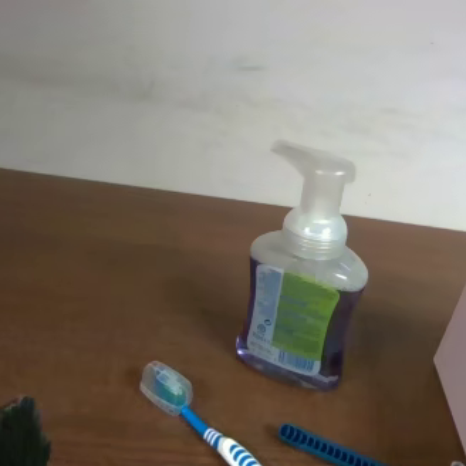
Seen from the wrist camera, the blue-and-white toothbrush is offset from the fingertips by 7 centimetres to the left.
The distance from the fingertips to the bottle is 20 centimetres.
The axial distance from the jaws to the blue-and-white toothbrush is 16 centimetres.
